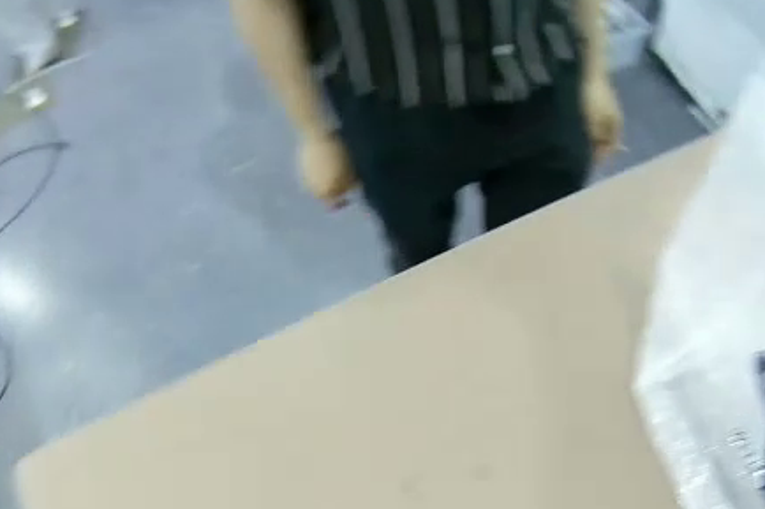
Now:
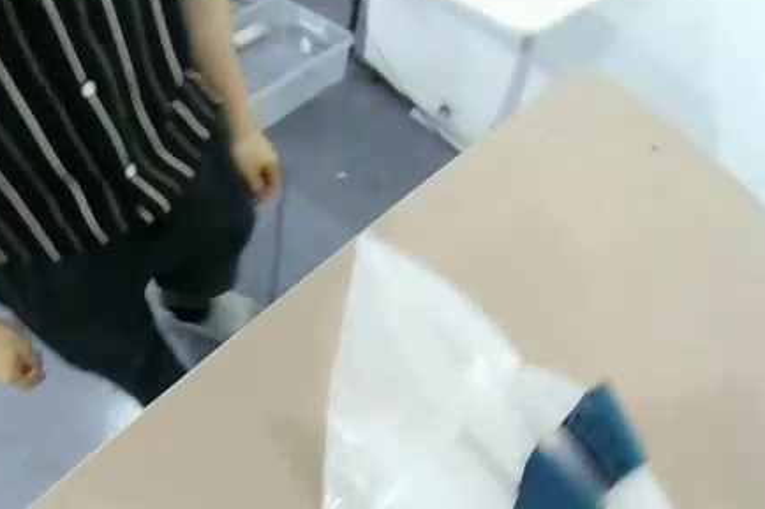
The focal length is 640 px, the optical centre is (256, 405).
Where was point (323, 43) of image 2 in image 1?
[619, 25]
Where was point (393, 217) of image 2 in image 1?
[718, 140]
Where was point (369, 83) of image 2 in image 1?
[656, 73]
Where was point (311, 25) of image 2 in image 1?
[610, 7]
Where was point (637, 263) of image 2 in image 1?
out of view
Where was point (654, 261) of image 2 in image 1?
out of view
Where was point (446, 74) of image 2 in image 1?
[731, 80]
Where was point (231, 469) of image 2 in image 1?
[573, 291]
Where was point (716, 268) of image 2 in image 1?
out of view
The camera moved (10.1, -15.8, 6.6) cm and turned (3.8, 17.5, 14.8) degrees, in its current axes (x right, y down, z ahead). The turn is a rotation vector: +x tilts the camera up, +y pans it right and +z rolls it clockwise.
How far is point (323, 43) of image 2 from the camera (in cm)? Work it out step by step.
In image 1: (619, 25)
Lens distortion: too large to triangulate
Depth by eye ≈ 188.1 cm
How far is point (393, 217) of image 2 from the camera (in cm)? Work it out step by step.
In image 1: (718, 140)
Lens distortion: too large to triangulate
Depth by eye ≈ 56.8 cm
